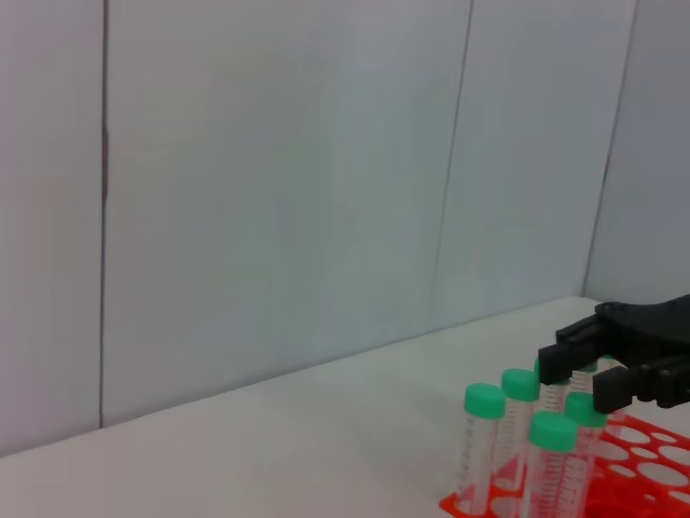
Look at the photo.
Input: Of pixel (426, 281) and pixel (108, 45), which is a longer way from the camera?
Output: Pixel (426, 281)
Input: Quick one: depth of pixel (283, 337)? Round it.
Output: About 59 cm
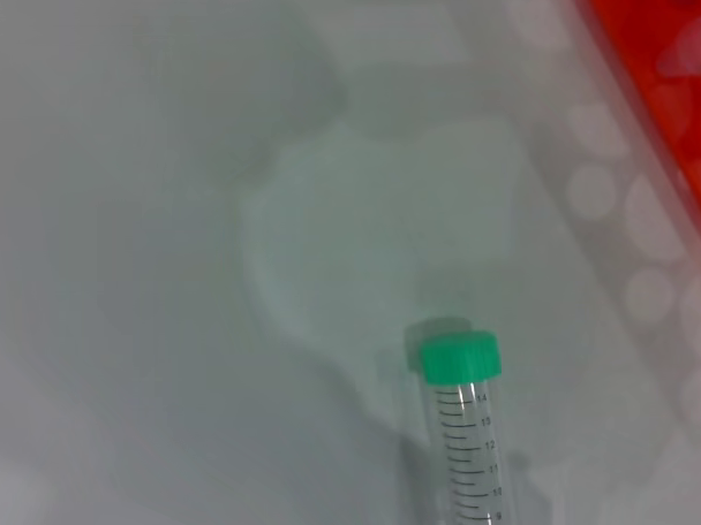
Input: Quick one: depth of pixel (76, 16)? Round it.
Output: About 18 cm
